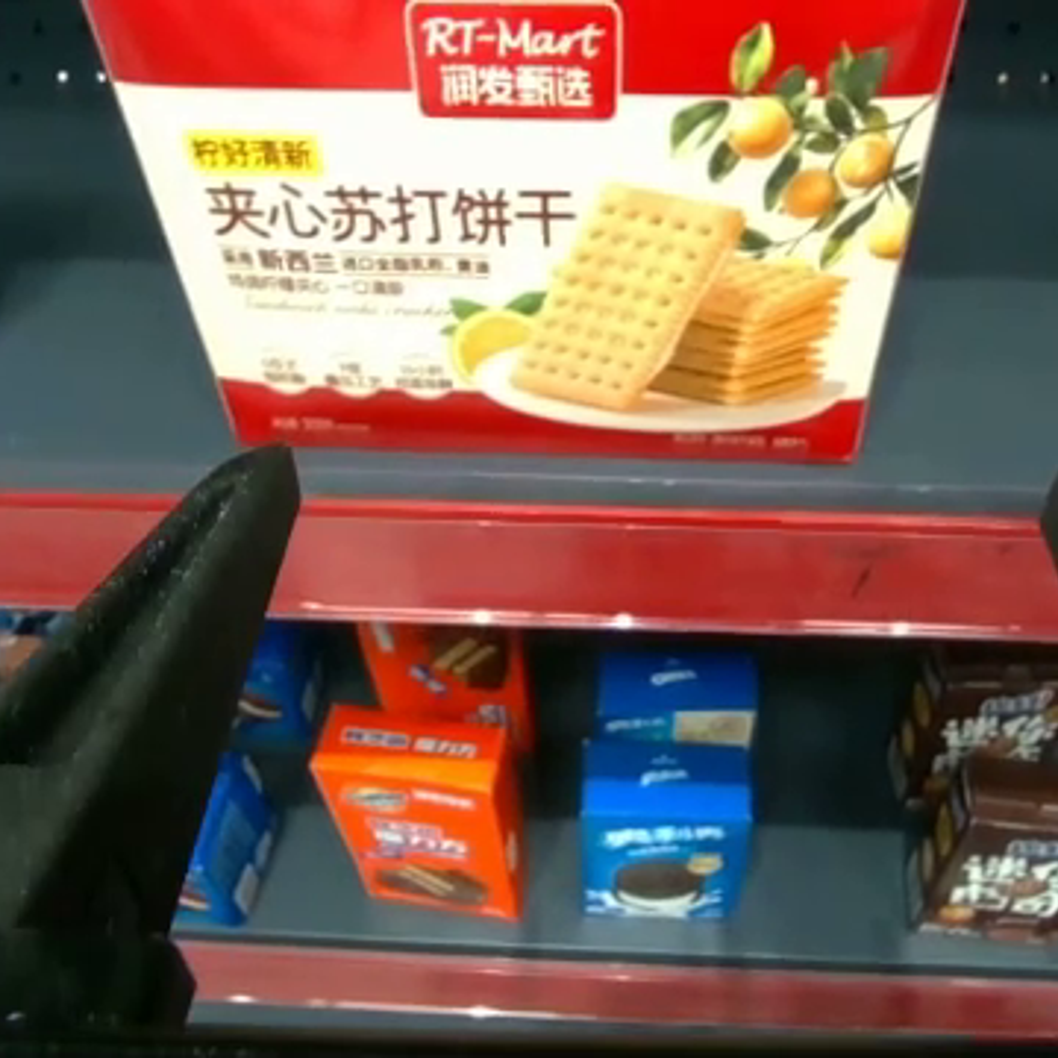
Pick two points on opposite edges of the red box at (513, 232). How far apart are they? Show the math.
Actual span: about 22.5 cm
Edges: (166, 232), (909, 232)
Span in pixels = 909 - 166 = 743 px
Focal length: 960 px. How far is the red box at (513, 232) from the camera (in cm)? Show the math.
Depth = focal length * actual span / span in pixels = 960 * 22.5 / 743 = 29.1 cm
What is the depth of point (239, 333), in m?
0.322
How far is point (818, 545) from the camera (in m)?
0.328
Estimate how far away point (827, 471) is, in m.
0.333
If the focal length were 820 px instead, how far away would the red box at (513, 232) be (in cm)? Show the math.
Depth = focal length * actual span / span in pixels = 820 * 22.5 / 743 = 24.8 cm
